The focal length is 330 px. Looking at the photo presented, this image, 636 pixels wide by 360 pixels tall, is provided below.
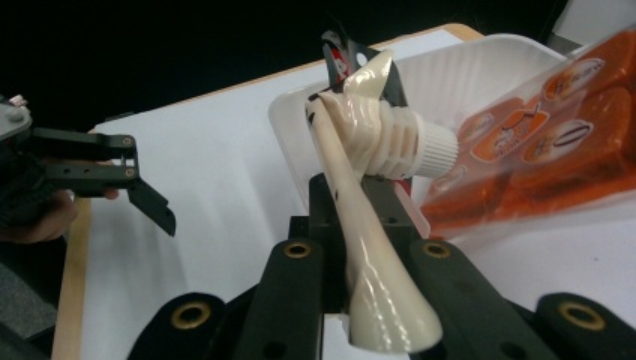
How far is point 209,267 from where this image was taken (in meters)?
0.265

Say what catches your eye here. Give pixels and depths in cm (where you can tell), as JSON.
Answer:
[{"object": "cream squeeze tube", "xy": [375, 135]}, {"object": "orange-red snack packet", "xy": [554, 128], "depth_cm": 19.4}, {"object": "dark packet", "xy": [341, 57]}, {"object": "translucent white bin", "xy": [480, 68], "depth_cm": 30.4}]

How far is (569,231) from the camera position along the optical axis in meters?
0.256

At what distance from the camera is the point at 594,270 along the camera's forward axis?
0.235 meters

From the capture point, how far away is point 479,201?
0.215 m

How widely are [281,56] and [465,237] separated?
103.0cm

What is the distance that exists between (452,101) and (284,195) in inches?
7.44

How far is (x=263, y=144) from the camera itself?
35.2cm

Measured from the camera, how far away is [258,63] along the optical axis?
107.6cm

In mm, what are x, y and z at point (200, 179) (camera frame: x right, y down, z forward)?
(-117, -1, 328)

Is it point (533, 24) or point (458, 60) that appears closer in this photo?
point (458, 60)

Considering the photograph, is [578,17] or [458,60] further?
[578,17]

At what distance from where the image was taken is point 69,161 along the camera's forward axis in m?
0.211

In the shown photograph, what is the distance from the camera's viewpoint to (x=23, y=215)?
21.8 centimetres

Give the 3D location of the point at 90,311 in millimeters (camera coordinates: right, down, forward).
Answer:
(-175, 101, 250)

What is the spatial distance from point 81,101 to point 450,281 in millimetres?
1048

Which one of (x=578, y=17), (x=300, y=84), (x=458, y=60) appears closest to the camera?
(x=458, y=60)

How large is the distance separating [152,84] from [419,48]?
77.7 cm
